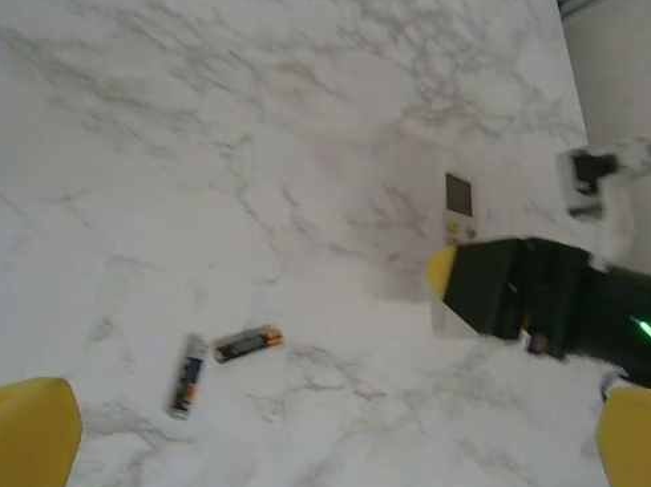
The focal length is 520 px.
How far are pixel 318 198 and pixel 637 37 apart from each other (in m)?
0.61

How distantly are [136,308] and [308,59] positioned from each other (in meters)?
0.23

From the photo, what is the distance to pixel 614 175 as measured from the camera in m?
0.29

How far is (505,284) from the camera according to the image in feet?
0.96

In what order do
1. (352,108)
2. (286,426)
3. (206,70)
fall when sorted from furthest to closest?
1. (352,108)
2. (206,70)
3. (286,426)

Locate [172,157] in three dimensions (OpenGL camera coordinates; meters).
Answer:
(-0.093, 0.052, -0.317)

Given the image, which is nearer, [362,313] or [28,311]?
[28,311]

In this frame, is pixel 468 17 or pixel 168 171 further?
pixel 468 17

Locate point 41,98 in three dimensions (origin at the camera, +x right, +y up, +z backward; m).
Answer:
(-0.151, 0.077, -0.277)

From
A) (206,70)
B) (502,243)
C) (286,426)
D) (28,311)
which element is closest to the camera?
(28,311)

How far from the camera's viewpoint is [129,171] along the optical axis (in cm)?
29.8

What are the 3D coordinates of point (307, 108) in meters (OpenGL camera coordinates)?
(-0.013, 0.102, -0.394)

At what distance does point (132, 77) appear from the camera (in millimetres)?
311

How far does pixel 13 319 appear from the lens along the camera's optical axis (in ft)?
0.81

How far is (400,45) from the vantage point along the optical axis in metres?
0.48

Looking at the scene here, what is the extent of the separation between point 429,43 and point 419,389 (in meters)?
0.33

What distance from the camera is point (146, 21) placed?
1.069 feet

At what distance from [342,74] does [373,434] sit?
28.0 cm

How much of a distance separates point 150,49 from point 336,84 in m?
0.15

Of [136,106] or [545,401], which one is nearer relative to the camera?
[136,106]

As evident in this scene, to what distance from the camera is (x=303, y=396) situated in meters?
0.34

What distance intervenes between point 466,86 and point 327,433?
379 mm

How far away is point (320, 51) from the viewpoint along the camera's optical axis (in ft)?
1.37
